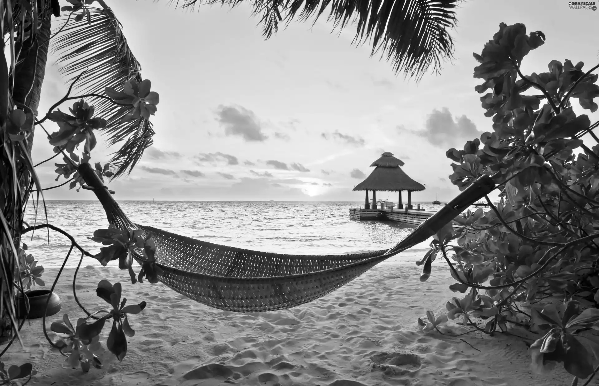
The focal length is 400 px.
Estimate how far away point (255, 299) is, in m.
2.526
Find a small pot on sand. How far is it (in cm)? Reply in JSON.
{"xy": [37, 304], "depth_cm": 345.8}
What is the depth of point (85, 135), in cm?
196.6
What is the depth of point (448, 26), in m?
4.734
